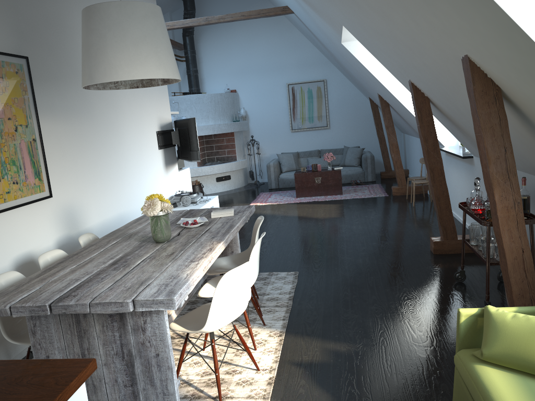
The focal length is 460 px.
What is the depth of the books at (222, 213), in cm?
429.8
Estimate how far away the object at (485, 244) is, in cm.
365.9
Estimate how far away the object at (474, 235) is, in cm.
391.1
